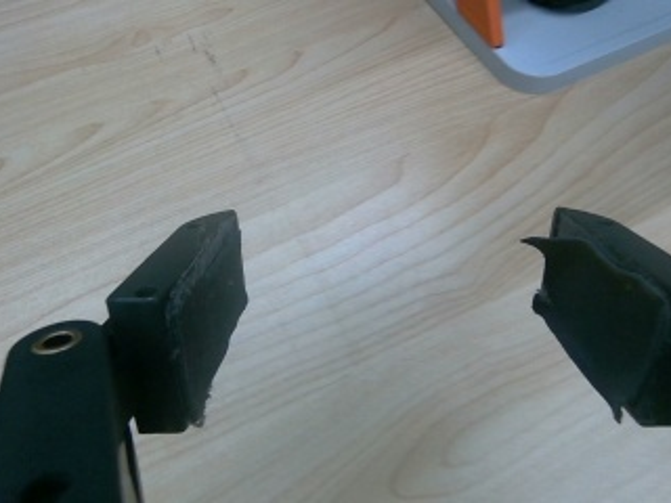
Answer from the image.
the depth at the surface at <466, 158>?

0.225 m

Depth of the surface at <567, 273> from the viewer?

0.094 m

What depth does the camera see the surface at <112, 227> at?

0.220 m

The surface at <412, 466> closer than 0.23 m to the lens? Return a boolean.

True

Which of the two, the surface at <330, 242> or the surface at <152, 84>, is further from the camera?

The surface at <152, 84>

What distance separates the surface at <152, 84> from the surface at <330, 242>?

0.145 m

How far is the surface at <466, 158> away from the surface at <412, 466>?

0.145 m

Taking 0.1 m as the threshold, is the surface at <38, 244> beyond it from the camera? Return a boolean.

True

